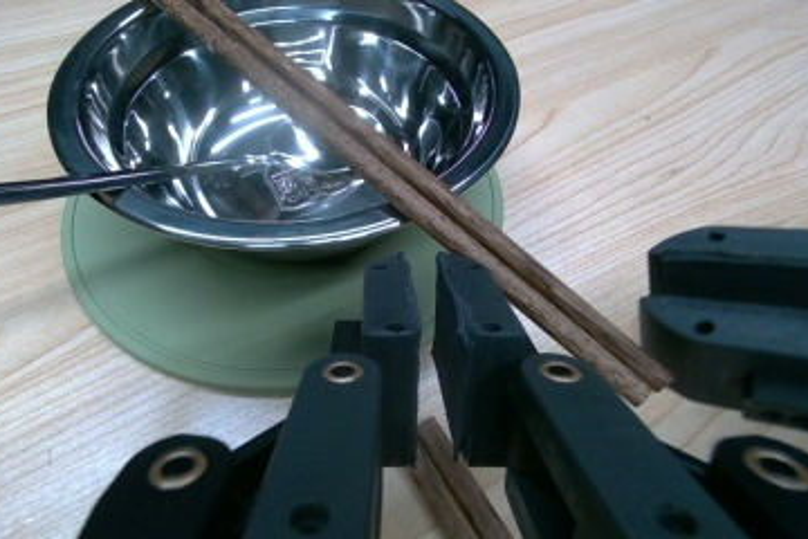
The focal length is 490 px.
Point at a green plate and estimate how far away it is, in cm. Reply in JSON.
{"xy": [223, 315], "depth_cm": 15.3}
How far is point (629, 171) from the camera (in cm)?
20.2
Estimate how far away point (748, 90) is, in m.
0.237
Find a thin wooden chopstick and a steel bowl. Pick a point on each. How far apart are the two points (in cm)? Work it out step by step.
Thin wooden chopstick: at (416, 194), depth ≈ 10.6 cm
Steel bowl: at (153, 106), depth ≈ 16.7 cm
Gap in the image plane ≈ 9.4 cm
Depth gap = 16.7 − 10.6 = 6.1 cm
Total distance = √(gap in the image plane² + depth gap²) = √(9.4² + 6.1²) = 11.2 cm
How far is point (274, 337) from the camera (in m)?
0.150
